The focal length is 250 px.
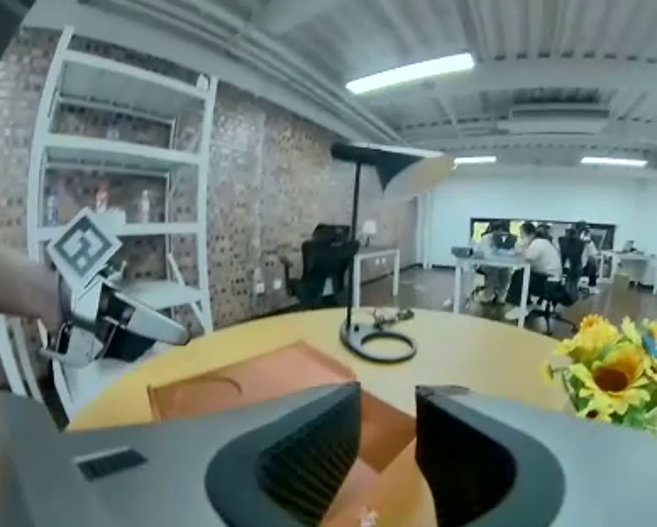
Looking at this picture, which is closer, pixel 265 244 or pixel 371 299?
pixel 265 244

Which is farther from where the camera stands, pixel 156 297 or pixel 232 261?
pixel 232 261

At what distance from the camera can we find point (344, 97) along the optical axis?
2.714 metres

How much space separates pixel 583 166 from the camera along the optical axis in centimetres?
308.7

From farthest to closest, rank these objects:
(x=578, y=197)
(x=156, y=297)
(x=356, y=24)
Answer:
1. (x=578, y=197)
2. (x=356, y=24)
3. (x=156, y=297)

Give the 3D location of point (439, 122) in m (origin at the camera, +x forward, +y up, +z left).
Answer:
(3.571, 2.347, -1.737)

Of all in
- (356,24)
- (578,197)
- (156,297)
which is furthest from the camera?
(578,197)

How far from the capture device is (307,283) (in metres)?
2.197

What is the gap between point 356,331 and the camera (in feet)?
2.022

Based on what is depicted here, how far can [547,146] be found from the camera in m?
3.269

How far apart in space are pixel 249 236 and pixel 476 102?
11.183ft

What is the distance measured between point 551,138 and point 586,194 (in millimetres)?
1608

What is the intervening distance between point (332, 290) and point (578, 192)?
16.721ft

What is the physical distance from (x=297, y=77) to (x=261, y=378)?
8.956 ft

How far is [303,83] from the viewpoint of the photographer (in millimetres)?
2344

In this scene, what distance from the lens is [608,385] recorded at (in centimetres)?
14.8

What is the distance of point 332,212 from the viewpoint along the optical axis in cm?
339.7

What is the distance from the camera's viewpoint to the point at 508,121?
2476mm

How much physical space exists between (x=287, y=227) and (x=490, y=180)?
4.282 m

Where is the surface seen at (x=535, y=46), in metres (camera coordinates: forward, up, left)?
(1.438, 2.134, -1.854)

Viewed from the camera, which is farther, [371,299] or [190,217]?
[371,299]

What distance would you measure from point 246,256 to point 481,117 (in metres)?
3.870

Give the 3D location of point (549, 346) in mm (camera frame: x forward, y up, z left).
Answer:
(432, -202, -499)
